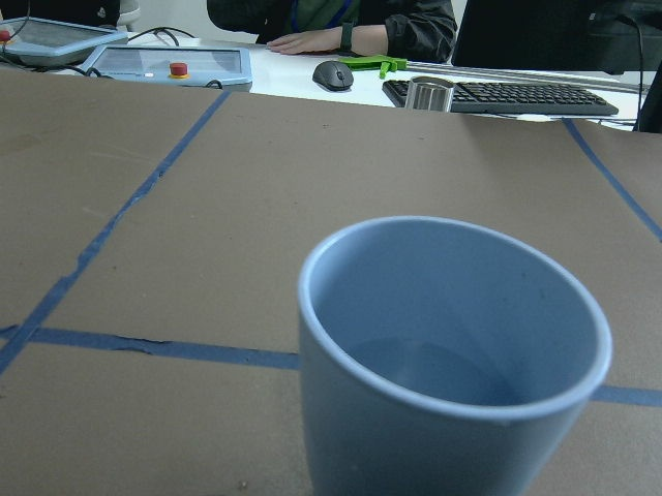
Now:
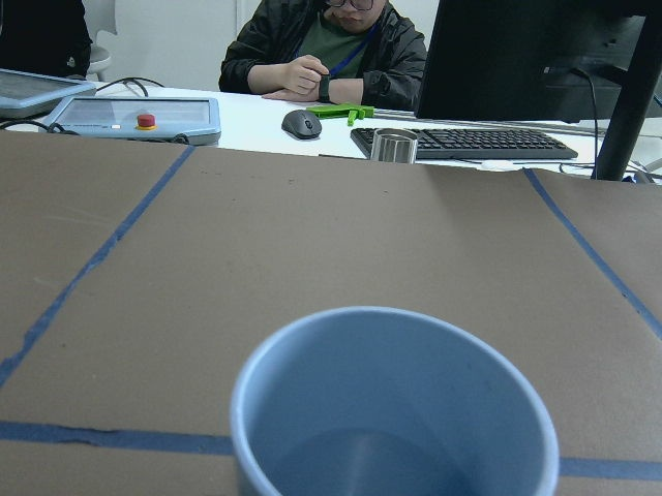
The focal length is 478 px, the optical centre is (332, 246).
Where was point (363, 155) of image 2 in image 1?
[396, 106]
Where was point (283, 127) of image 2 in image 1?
[314, 78]
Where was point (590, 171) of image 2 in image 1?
[630, 126]
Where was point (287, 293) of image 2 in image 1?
[323, 229]
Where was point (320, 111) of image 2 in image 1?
[350, 62]
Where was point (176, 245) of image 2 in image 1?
[215, 182]
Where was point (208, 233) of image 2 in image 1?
[246, 172]
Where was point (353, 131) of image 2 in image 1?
[385, 84]
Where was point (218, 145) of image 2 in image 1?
[251, 92]
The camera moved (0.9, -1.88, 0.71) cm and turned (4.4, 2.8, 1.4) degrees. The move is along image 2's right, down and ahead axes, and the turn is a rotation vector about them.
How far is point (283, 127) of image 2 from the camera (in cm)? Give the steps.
In image 1: (314, 78)
Lens distortion: small
With the camera's turn undone = (314, 78) rotated by (-4.4, -2.8, -1.4) degrees = (288, 119)
Disparity in y = 119 − 127 = -8 px, too small to triangulate
Depth ≈ 97.6 cm
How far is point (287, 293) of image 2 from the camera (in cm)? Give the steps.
In image 1: (323, 229)
Lens distortion: small
With the camera's turn undone = (323, 229) rotated by (-4.4, -2.8, -1.4) degrees = (300, 266)
Disparity in y = 266 − 293 = -27 px
Pixels from centre = 266 − 246 = 20 px
Depth = (focal length × move down − pixels from centre × move ahead) ÷ disparity = (478 × (-1.88) − 20 × 0.71) ÷ (-27) = (-898.64 − 14.2) ÷ (-27) = -912.84 ÷ (-27) = 33.8 cm
